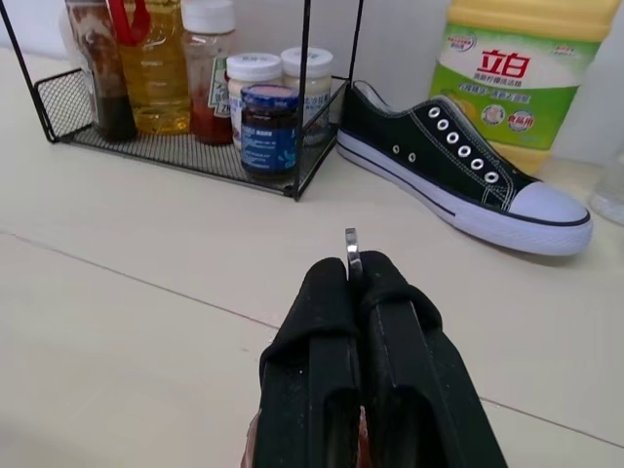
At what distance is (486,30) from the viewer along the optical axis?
36.1 centimetres

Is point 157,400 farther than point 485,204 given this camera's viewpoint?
No

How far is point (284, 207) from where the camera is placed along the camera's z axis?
0.364 meters

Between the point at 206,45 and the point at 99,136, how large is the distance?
0.167m

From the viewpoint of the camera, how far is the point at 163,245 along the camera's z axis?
12.23 inches

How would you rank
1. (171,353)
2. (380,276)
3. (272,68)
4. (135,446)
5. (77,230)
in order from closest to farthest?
(380,276) → (135,446) → (171,353) → (77,230) → (272,68)

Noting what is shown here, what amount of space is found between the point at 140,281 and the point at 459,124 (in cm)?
30.4

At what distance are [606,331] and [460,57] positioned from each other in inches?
10.94

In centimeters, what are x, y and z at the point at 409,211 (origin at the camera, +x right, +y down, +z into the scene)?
(9.8, -2.2, 37.1)

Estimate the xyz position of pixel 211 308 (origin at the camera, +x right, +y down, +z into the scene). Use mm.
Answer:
(-65, 51, 261)

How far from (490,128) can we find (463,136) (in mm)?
77

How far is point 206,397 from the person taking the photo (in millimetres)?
210

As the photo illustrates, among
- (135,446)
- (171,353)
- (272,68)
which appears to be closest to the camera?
(135,446)

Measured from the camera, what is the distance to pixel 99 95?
0.405m

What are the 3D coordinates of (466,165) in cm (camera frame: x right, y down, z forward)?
(14.1, -6.1, 34.2)

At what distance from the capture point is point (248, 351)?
9.32 inches

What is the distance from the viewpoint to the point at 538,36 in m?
0.346

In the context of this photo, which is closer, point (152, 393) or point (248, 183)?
point (152, 393)

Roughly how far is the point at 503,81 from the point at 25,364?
0.448 metres

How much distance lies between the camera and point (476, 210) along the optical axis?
0.330 m

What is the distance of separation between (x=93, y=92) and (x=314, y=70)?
0.236 meters

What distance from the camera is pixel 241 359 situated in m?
0.232
